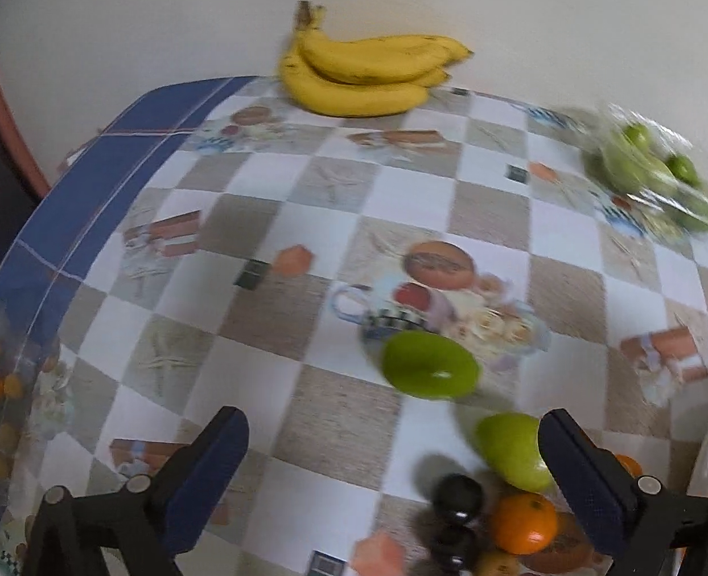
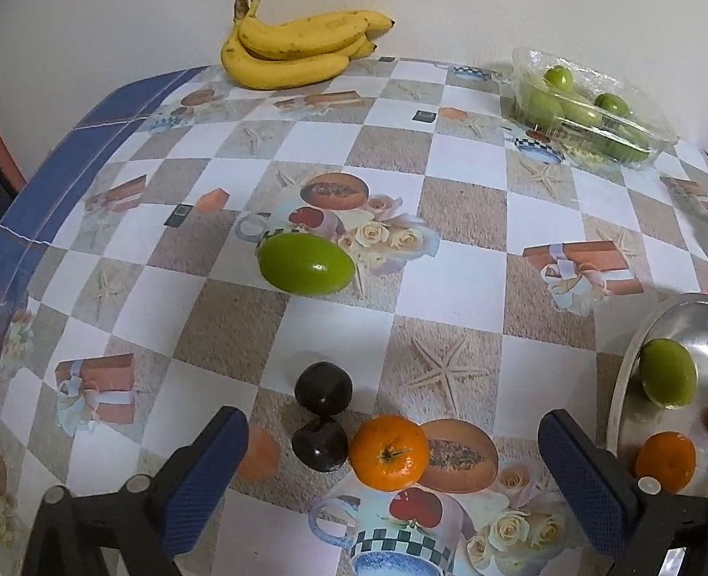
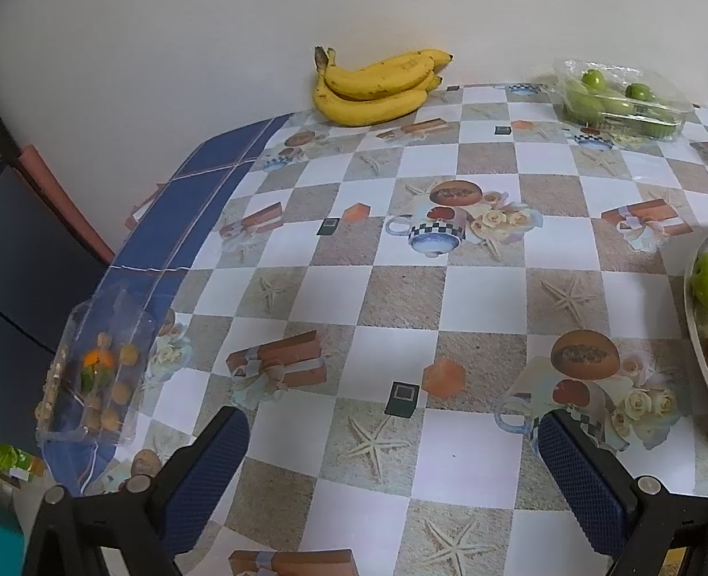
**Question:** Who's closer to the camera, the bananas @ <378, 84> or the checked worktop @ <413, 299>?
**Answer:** the checked worktop

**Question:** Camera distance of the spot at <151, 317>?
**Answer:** 38.5 cm.

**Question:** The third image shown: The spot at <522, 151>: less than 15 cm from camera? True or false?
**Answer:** false

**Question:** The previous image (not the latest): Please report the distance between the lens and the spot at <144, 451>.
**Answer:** The depth is 17.2 cm.

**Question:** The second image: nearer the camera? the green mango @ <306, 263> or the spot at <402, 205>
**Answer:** Going with the green mango @ <306, 263>.

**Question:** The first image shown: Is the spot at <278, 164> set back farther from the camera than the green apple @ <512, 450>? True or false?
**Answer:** true

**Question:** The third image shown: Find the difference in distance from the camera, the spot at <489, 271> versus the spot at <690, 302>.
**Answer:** By about 11.0 cm.

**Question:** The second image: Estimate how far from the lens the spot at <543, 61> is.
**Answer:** Depth: 31.4 cm.

